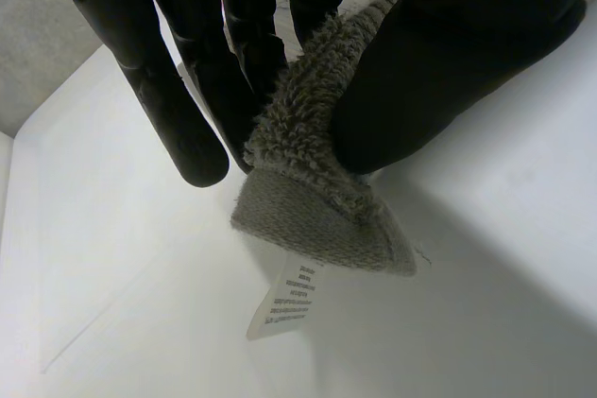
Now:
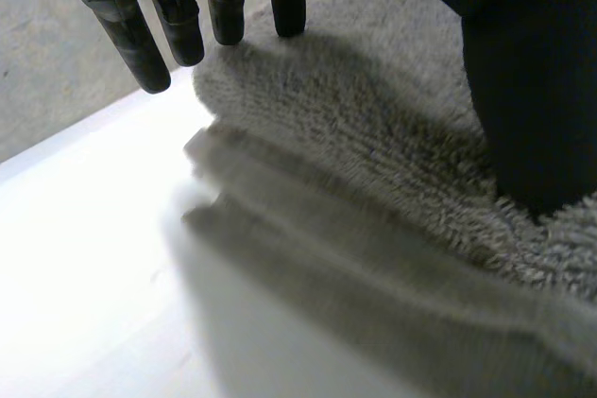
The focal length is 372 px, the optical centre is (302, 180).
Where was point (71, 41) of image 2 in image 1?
out of view
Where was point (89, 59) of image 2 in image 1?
out of view
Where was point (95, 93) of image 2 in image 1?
out of view
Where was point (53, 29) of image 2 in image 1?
out of view
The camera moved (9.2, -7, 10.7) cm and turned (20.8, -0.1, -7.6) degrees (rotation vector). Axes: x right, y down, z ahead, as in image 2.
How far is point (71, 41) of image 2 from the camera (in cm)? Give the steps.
Same point in image 1: out of view, so can't triangulate
Depth by eye ≈ 54.1 cm
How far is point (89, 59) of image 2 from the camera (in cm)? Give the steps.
Same point in image 1: out of view, so can't triangulate
Depth by eye ≈ 55.8 cm
